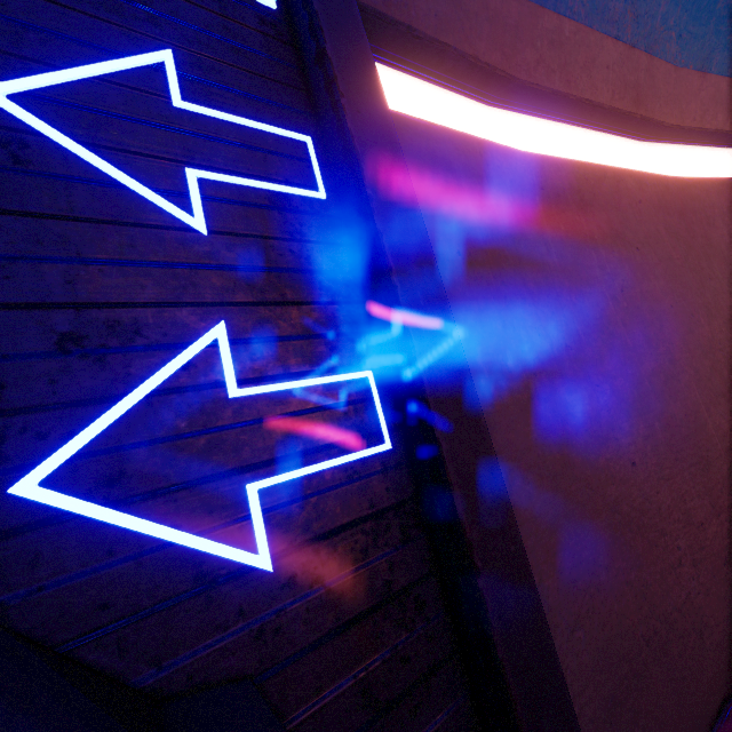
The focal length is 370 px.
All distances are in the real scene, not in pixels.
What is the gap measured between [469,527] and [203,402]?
131 cm

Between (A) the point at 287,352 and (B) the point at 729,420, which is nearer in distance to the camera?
(A) the point at 287,352

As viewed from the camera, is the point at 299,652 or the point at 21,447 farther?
the point at 299,652

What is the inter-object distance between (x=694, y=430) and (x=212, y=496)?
5.75 m

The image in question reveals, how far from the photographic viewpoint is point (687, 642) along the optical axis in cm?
357

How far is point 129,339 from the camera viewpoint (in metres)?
1.38

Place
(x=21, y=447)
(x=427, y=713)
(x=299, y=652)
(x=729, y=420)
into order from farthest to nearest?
1. (x=729, y=420)
2. (x=427, y=713)
3. (x=299, y=652)
4. (x=21, y=447)

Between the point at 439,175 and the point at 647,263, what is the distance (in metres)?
3.70

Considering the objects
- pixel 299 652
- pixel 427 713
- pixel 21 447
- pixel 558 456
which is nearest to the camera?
pixel 21 447

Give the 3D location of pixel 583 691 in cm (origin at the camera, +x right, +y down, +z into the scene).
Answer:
(165, 246, 277)

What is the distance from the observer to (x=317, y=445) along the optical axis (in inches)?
65.1

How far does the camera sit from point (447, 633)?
5.68 feet

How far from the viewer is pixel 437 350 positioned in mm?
1922

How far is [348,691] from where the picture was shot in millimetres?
1429

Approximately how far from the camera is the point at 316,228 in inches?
79.4

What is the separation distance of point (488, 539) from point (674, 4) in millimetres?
8469

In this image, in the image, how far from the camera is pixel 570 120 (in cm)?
561

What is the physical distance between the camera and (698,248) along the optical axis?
6.07 meters

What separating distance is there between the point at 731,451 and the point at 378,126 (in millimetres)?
6029

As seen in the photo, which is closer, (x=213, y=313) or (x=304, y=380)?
(x=213, y=313)

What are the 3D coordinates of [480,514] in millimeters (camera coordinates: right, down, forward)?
(554, 713, 1763)

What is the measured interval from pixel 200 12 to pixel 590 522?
185 inches

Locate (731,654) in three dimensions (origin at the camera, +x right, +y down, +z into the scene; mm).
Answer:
(3807, 3008, 3812)
